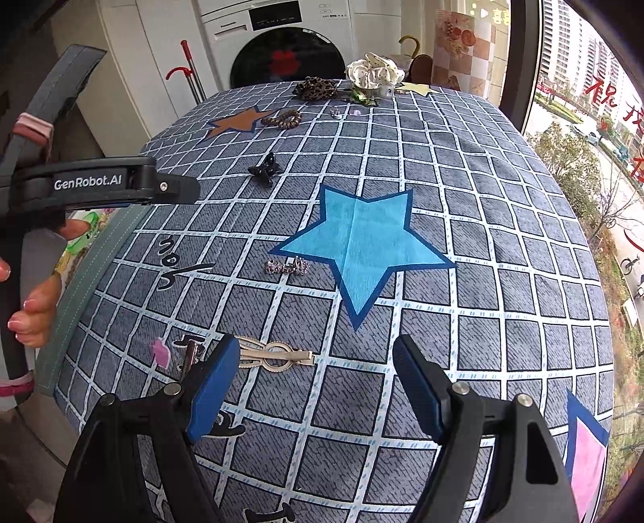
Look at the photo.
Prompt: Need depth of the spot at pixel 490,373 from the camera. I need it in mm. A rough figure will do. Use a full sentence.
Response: The camera depth at the spot at pixel 490,373 is 116 millimeters.

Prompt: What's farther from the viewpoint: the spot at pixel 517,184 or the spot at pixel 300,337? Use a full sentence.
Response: In terms of distance to the camera, between the spot at pixel 517,184 and the spot at pixel 300,337 the larger belongs to the spot at pixel 517,184.

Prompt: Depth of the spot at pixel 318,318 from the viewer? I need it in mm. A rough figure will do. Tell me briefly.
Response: The spot at pixel 318,318 sits 153 millimeters from the camera.

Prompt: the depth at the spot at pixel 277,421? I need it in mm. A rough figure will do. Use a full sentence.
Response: Along the camera's viewing axis, the spot at pixel 277,421 is 121 millimeters out.

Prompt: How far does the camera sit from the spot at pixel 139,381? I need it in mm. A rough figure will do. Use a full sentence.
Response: The spot at pixel 139,381 appears at a camera distance of 138 millimeters.

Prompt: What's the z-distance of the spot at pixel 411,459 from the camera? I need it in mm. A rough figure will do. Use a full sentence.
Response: The spot at pixel 411,459 appears at a camera distance of 99 millimeters.

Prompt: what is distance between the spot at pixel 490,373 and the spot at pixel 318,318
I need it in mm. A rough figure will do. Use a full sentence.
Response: As the crow flies, the spot at pixel 490,373 to the spot at pixel 318,318 is 118 millimeters.

